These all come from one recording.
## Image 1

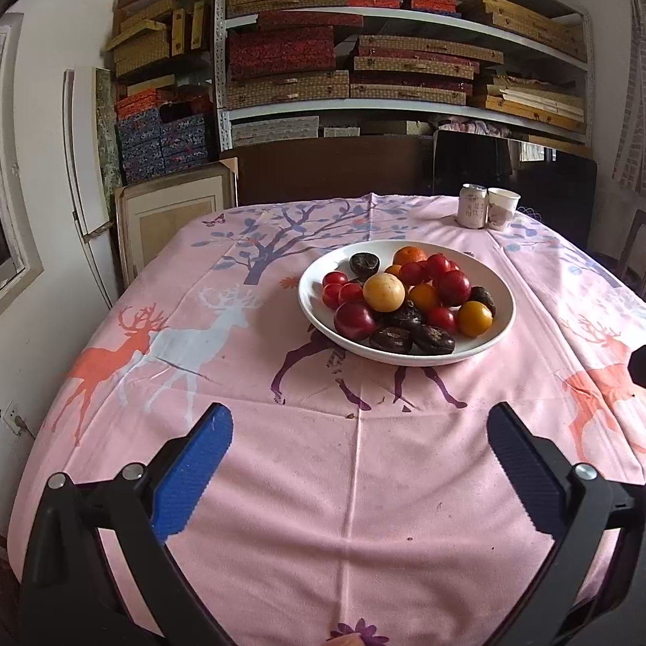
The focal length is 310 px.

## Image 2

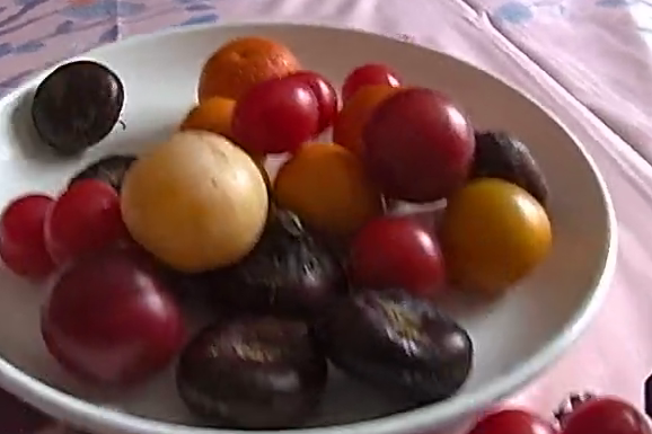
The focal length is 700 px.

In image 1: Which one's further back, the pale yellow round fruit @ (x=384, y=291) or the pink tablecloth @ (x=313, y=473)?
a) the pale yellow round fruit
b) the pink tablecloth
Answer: a) the pale yellow round fruit
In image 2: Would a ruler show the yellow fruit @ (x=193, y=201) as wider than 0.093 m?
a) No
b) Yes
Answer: a) No
